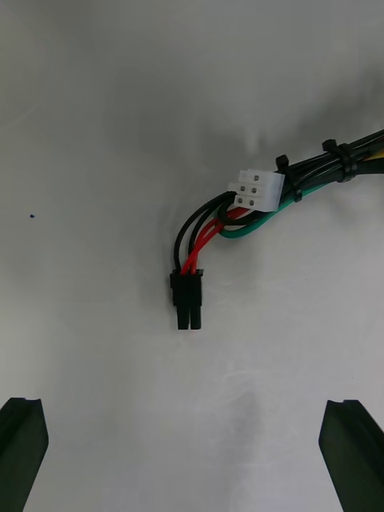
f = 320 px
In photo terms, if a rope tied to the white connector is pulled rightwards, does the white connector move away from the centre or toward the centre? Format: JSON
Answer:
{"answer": "away from the centre"}
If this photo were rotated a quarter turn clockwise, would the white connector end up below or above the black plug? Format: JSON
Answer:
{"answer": "below"}
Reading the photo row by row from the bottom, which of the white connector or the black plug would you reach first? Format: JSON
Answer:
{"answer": "the black plug"}
